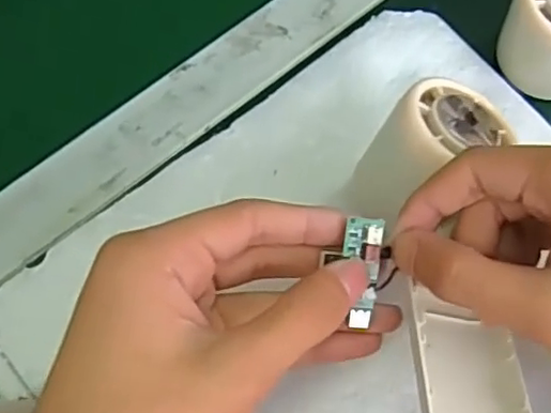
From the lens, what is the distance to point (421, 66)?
13.83 inches

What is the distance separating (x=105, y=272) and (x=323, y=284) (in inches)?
2.73

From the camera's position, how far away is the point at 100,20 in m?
0.878

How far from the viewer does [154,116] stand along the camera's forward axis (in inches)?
14.47

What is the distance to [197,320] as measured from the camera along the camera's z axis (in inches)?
8.57

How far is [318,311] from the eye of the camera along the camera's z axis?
22.1 cm

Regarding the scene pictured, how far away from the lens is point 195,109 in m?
0.367

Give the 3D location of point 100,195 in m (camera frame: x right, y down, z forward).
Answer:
(-0.086, -0.005, 0.350)

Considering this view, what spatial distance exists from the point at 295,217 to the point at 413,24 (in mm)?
167

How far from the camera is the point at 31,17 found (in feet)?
2.735

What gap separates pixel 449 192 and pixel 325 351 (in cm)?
7.5

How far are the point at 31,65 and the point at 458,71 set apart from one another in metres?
0.646

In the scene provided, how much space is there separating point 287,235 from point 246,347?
5.0cm

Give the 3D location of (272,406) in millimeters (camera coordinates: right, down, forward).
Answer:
(-1, 88, 295)

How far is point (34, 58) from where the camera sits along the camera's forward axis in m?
0.855

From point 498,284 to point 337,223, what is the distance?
63 millimetres

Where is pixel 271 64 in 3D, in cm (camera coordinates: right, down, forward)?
(-0.1, -7.7, 37.1)

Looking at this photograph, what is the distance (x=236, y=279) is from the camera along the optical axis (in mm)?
249
